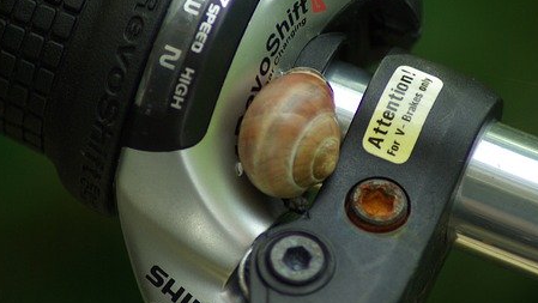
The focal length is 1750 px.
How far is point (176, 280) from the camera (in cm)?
31.1
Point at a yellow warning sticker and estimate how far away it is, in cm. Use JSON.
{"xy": [400, 114], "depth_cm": 30.8}
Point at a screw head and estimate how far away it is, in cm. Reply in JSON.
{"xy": [296, 259], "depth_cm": 29.9}
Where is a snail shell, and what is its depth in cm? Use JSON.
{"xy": [290, 134], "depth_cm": 30.0}
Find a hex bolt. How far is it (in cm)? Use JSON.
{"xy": [378, 205], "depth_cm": 30.5}
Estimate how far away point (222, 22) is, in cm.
30.0
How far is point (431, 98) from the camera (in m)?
0.310
